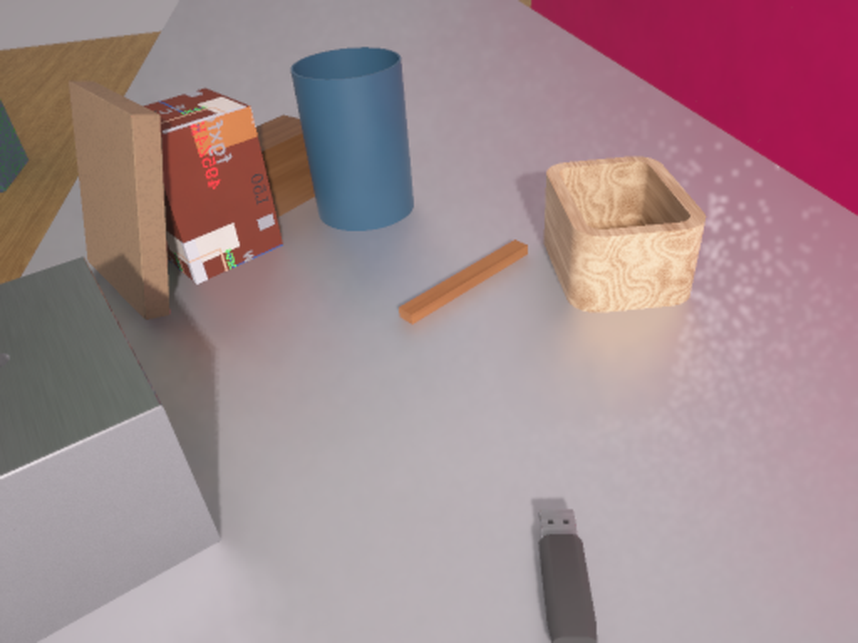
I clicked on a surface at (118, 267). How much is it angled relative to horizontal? 74 degrees
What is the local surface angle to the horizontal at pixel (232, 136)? 90 degrees
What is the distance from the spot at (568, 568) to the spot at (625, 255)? 0.158 m
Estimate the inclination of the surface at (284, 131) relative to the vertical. 88 degrees
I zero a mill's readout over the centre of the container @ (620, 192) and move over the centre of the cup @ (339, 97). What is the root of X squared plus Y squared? 0.170 m
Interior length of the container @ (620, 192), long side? 0.072 m
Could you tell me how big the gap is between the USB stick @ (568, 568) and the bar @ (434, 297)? 0.130 m
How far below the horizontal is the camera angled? 37 degrees
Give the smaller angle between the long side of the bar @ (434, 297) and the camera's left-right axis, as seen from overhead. 43 degrees
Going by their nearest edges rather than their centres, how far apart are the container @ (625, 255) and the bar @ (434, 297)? 0.012 m
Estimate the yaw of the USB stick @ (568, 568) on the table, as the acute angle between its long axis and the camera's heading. 5 degrees
